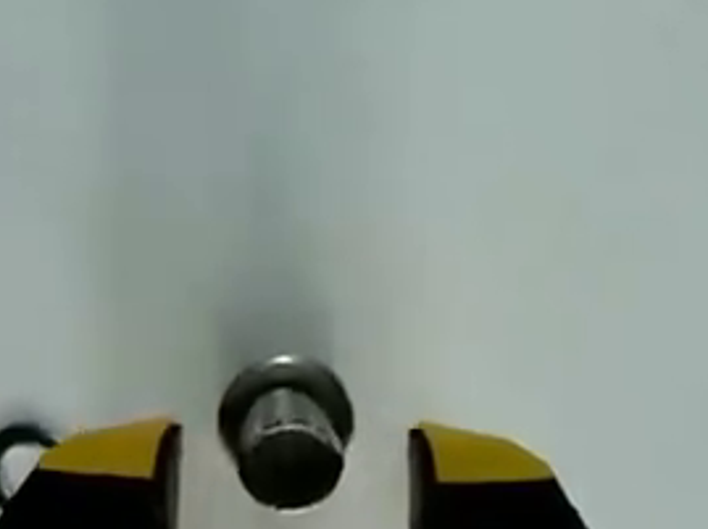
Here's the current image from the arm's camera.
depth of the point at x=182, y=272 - 15.8 centimetres
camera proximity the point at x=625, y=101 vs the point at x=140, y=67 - the point at x=140, y=67
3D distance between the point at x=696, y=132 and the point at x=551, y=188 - 8.0 centimetres
